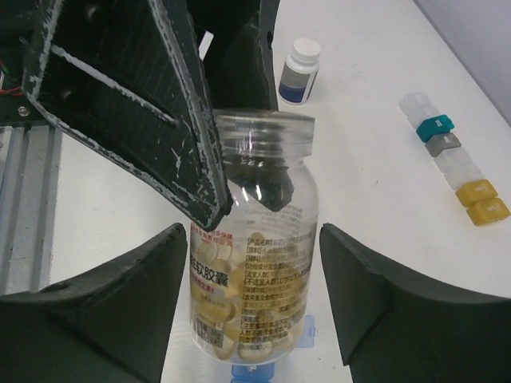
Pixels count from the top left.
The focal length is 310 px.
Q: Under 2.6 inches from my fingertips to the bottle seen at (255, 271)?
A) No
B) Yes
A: B) Yes
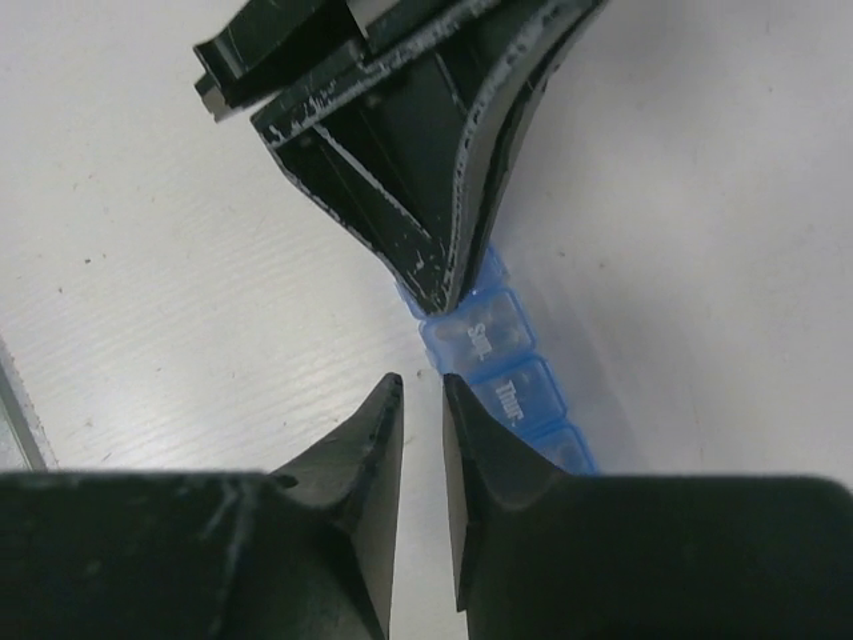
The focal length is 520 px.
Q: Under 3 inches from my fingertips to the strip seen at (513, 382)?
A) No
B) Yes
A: B) Yes
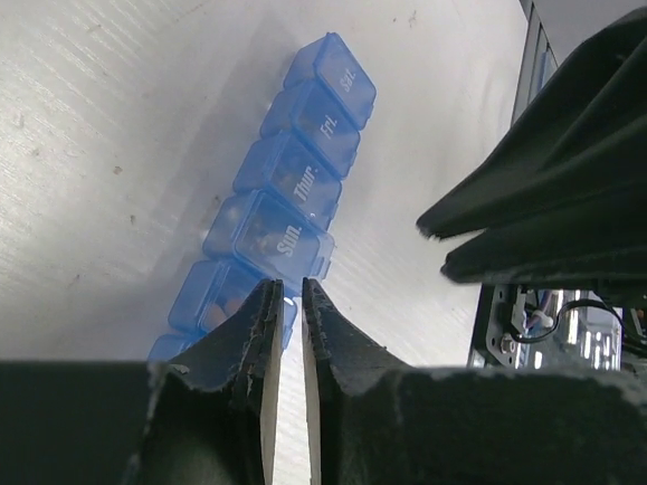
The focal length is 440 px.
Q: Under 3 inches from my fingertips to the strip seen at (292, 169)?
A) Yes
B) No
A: A) Yes
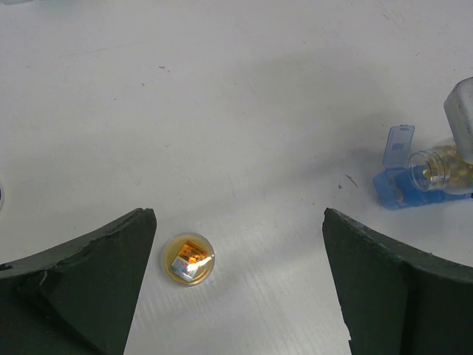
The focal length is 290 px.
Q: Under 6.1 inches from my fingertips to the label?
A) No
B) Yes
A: B) Yes
